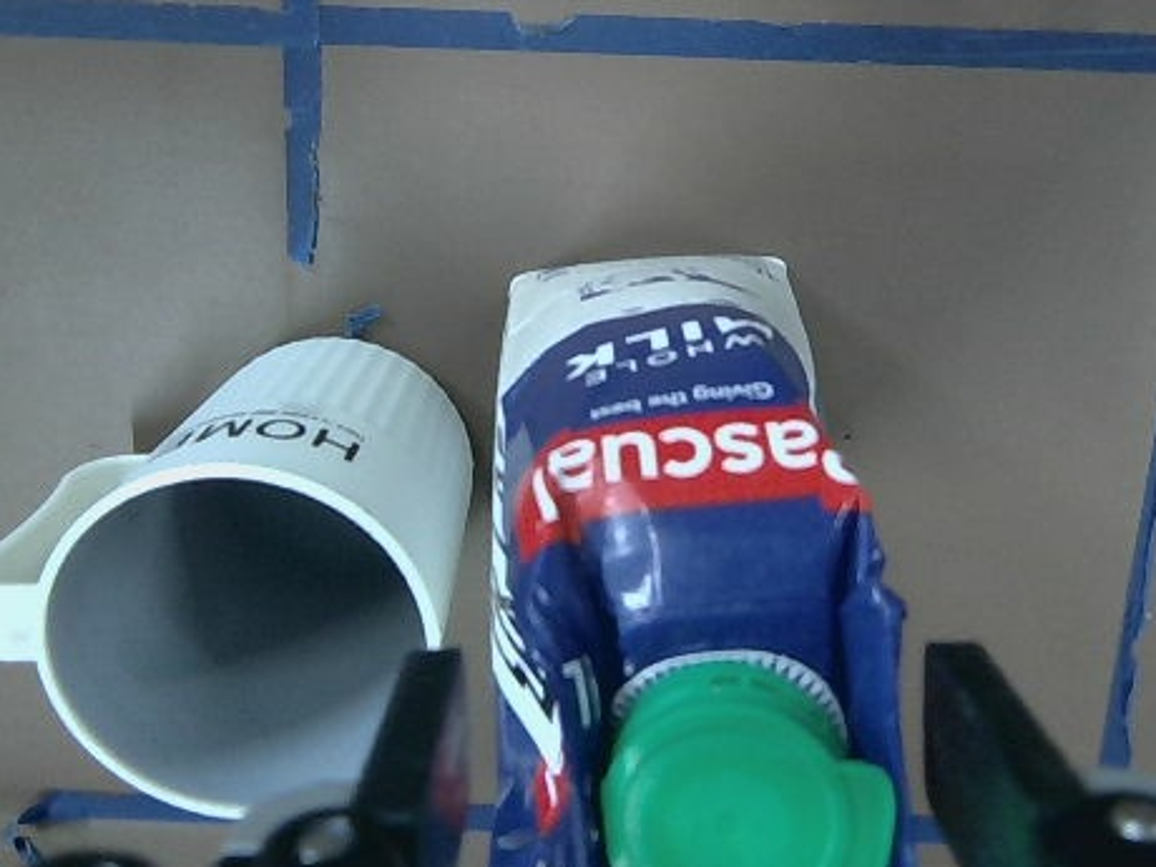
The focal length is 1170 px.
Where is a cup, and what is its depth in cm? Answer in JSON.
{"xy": [272, 559], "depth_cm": 33.2}
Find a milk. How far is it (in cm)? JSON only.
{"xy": [667, 405], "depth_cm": 16.9}
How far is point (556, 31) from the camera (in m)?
0.30
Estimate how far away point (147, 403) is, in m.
0.33
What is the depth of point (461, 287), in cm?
31.9
